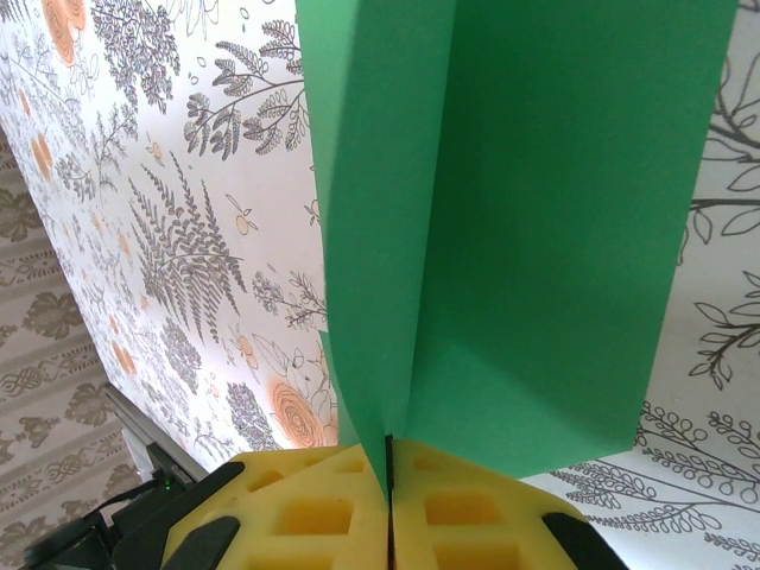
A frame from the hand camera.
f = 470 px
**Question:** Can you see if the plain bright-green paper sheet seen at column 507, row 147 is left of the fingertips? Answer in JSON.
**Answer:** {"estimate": false}

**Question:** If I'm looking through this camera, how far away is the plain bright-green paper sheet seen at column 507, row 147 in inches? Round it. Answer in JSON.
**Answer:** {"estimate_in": 3}

